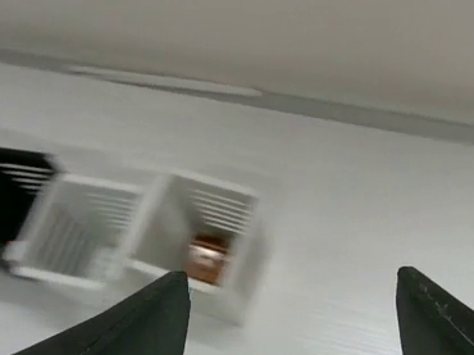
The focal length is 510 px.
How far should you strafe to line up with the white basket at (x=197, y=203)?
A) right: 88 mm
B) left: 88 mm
B
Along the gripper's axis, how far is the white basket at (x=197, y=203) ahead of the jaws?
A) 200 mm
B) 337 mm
A
